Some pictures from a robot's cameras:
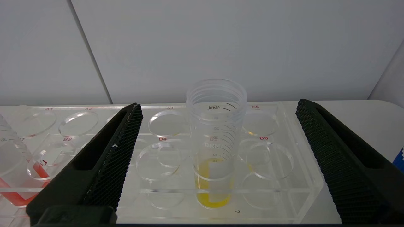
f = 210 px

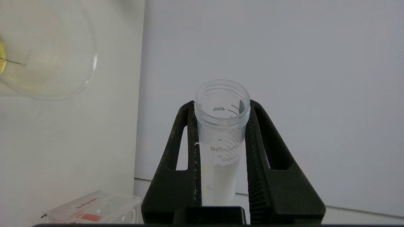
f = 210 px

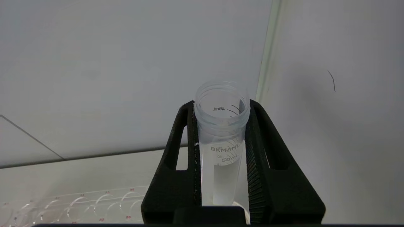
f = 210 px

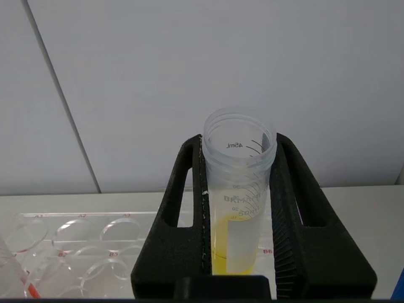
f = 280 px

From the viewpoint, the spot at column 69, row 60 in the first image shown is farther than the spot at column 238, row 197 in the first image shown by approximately 9 cm.
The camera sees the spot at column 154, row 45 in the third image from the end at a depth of 42 cm.
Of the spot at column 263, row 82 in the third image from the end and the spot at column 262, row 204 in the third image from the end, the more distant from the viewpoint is the spot at column 263, row 82 in the third image from the end.
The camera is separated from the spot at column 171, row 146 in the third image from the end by 13 cm.
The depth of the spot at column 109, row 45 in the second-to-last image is 24 cm.
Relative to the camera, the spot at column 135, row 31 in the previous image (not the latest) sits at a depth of 23 cm.
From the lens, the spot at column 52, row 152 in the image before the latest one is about 41 cm away.
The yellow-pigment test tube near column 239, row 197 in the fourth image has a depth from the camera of 15 cm.
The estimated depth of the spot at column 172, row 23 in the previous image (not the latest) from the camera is 23 cm.
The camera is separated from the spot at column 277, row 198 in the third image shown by 9 cm.
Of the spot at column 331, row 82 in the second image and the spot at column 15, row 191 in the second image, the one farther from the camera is the spot at column 331, row 82 in the second image.
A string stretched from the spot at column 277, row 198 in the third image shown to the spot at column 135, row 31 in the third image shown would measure 22 cm.
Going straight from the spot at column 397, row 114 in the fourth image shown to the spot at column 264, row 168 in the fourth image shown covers 25 cm.
